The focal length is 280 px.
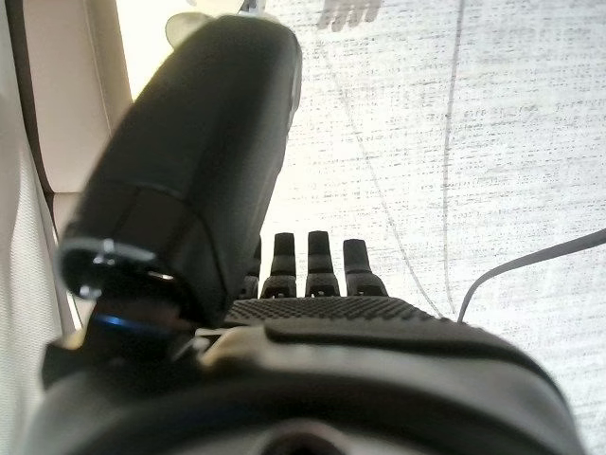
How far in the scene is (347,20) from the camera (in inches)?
20.89

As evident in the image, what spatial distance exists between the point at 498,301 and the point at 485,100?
0.539 metres

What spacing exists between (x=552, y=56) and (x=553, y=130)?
0.498ft

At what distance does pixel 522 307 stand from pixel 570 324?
18.8 cm

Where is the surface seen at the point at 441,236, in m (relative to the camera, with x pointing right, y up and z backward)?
(0.395, -0.027, -0.701)

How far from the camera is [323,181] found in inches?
24.93

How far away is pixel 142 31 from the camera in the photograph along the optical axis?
1.700 feet

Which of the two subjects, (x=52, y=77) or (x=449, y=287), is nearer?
(x=52, y=77)

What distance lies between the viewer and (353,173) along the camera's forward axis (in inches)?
24.83

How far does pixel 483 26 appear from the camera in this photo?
54.4 cm

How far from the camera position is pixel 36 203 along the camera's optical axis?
35.2cm

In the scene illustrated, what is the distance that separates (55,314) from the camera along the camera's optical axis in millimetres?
396

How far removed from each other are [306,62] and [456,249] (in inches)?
22.31

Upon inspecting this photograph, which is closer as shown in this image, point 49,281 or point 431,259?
point 49,281

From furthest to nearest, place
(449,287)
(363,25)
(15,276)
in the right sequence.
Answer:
(449,287) > (363,25) > (15,276)

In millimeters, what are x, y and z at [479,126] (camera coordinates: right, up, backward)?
(425, 211, -610)

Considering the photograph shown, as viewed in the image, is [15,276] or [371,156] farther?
[371,156]

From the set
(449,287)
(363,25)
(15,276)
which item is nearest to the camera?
(15,276)

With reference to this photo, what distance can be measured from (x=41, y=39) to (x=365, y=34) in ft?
1.663

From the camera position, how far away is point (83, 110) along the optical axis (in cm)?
37.9

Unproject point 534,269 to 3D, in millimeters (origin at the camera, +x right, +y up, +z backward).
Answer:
(674, -117, -755)

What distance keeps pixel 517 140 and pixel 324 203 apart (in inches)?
17.35

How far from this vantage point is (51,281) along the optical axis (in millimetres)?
386
